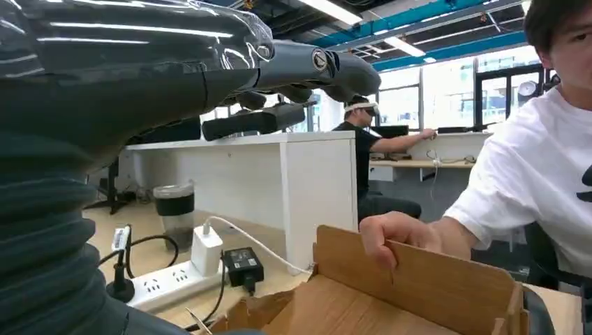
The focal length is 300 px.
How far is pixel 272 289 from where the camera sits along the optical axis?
17.48 inches

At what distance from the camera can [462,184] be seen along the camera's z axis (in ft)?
6.227

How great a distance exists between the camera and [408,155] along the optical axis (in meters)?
2.135

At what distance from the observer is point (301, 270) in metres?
0.483

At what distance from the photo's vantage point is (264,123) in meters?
0.491

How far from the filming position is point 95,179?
1.151 meters
